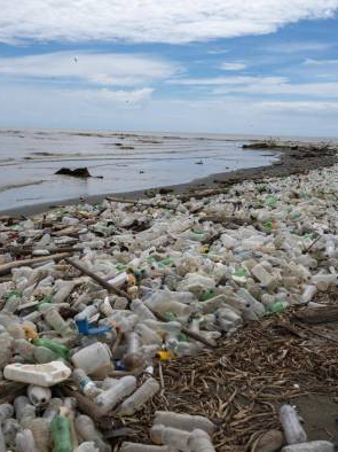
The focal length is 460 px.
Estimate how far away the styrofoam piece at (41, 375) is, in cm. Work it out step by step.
Edge pixels: (3, 376), (72, 372)
True size ≈ 38.7 cm
Apparent size = √((72 - 3)² + (376 - 372)²) = 69 px
Depth = focal length × true size / apparent size = 460 × 38.7 / 69 = 258.0 cm
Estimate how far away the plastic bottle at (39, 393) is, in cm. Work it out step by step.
Edge pixels: (27, 394), (51, 394)
True size ≈ 13.6 cm
Apparent size = 51 - 27 = 24 px
Depth = focal length × true size / apparent size = 460 × 13.6 / 24 = 260.7 cm
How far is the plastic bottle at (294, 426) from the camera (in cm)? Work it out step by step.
Edge pixels: (285, 404), (297, 443)
True size ≈ 22.2 cm
Apparent size = √((297 - 285)² + (443 - 404)²) = 41 px
Depth = focal length × true size / apparent size = 460 × 22.2 / 41 = 249.1 cm
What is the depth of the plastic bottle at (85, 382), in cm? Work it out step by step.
Edge pixels: (73, 370), (98, 395)
True size ≈ 20.4 cm
Apparent size = √((98 - 73)² + (395 - 370)²) = 35 px
Depth = focal length × true size / apparent size = 460 × 20.4 / 35 = 268.1 cm
